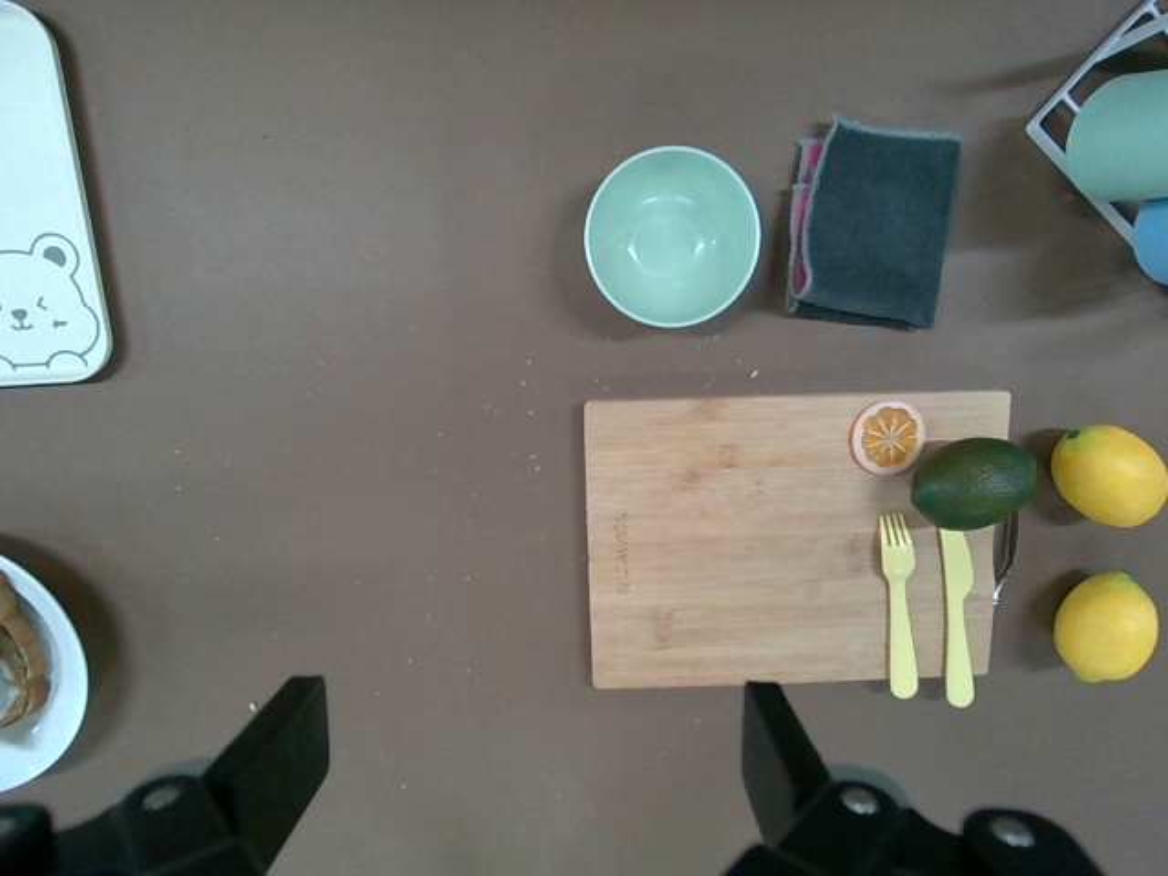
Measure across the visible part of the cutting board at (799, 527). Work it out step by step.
Physical span ≈ 23.5 cm
Opposite edges: (796, 397), (803, 681)
Apparent span = √((803 − 796)² + (681 − 397)²) = 284 px
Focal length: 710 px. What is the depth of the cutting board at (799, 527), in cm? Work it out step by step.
Depth = focal length × physical span / apparent span = 710 × 23.5 / 284 = 58.8 cm
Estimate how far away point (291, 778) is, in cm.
13.1
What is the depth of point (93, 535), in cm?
57.2
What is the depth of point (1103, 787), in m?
0.612
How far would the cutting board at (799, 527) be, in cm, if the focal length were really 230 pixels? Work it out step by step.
Depth = focal length × physical span / apparent span = 230 × 23.5 / 284 = 19.0 cm
